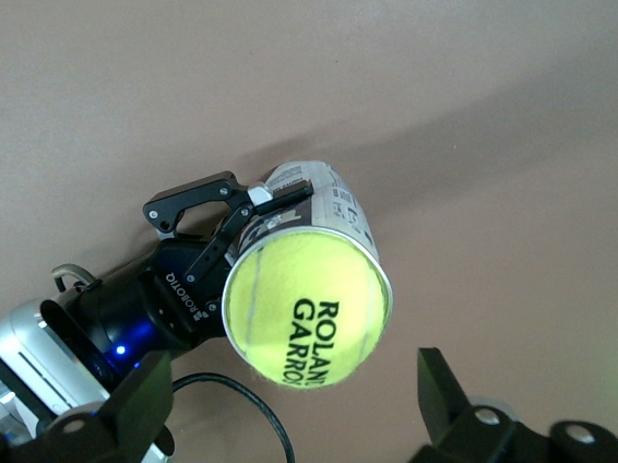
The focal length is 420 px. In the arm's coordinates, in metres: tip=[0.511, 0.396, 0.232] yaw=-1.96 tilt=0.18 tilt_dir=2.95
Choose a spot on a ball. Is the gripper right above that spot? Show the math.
Ball: pixel (306, 310)
Going straight down, the gripper lands at: (296, 332)
Error right in the image ≈ 0.004 m
Error up in the image ≈ 0.009 m
Image right, in the arm's axes = (cos(yaw), sin(yaw)) = (cos(-1.96), sin(-1.96)) = (-0.379, -0.925)
Image up, in the arm's axes = (-sin(yaw), cos(yaw)) = (0.925, -0.379)
Move = error right × image right + error up × image up = 0.004 × (-0.379, -0.925) + 0.009 × (0.925, -0.379) = (0.007, -0.007) m
New position = tip + move = (0.511, 0.396) + (0.007, -0.007) = (0.518, 0.389) m
Length of the move = √(0.007² + (-0.007)²) = 0.010 m
Lined up (within 0.02 m)? 0.010 < 0.02, so yes
